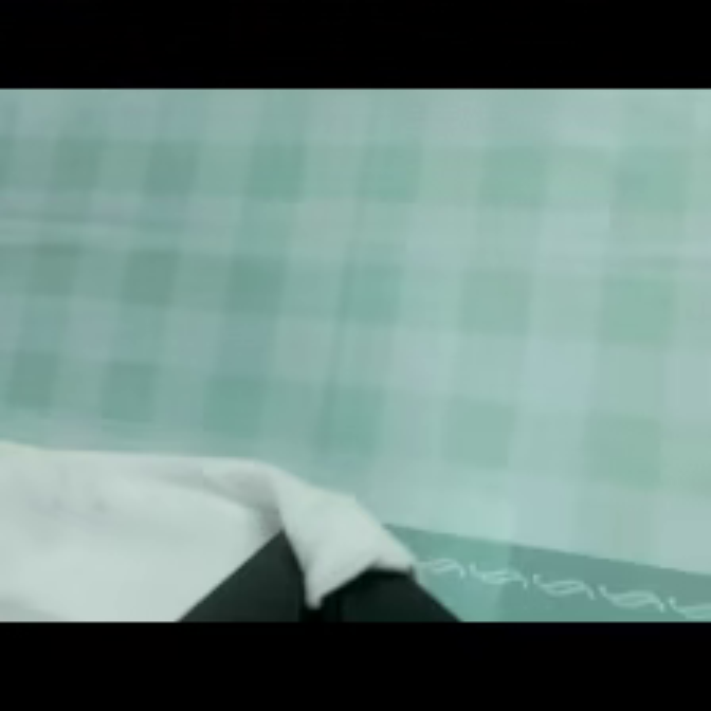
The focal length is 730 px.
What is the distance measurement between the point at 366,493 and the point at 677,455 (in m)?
0.179

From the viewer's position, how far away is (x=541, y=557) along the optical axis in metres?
0.419

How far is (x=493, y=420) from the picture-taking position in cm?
43.9

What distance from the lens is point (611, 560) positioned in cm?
41.0

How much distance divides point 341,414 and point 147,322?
15.6cm

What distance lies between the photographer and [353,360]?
0.469 meters

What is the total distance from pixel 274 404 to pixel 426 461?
0.106 meters

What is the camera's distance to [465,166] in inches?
18.15

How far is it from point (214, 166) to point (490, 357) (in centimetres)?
23.2

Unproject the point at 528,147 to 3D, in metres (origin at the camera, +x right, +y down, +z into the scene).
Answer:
(0.136, -0.153, 0.451)

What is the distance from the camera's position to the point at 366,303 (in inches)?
18.59

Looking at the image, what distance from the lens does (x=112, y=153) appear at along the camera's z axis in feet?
1.744

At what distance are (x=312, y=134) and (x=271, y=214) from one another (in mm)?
60

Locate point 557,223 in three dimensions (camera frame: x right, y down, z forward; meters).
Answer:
(0.151, -0.104, 0.443)

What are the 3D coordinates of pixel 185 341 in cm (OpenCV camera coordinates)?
(-8.5, -3.7, 50.2)

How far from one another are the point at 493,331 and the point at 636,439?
0.103 metres

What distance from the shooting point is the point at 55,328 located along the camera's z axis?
0.532 meters

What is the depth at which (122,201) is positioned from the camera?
1.726ft
